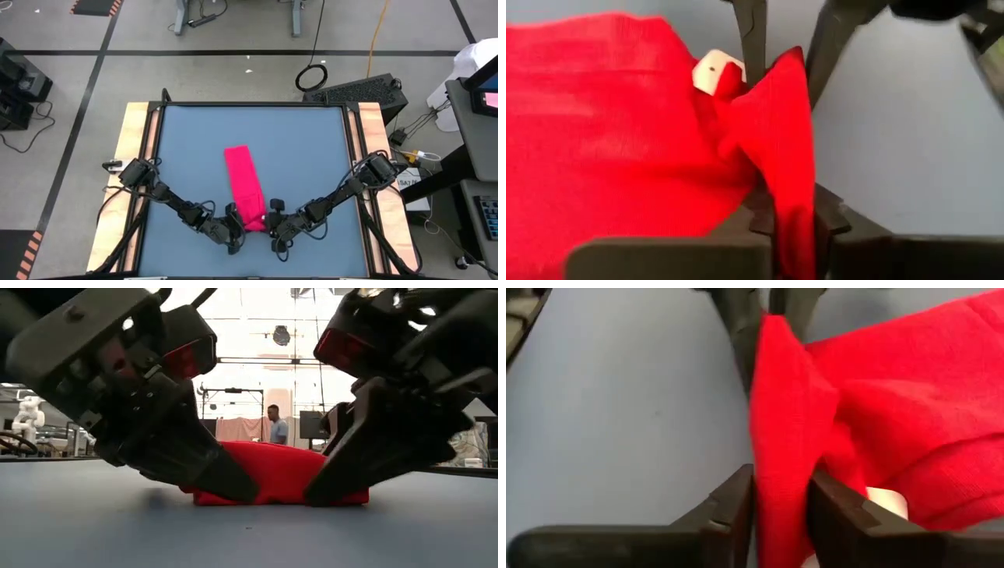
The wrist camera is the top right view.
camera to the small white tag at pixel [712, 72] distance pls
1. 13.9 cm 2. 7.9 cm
1
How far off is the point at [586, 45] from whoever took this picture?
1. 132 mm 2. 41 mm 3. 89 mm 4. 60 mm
1
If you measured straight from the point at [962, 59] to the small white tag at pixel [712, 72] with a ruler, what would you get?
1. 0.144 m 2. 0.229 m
2
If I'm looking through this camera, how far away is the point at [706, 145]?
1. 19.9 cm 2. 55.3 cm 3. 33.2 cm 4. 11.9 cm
4
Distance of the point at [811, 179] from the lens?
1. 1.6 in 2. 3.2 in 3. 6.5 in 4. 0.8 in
2
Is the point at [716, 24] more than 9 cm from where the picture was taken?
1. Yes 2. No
1
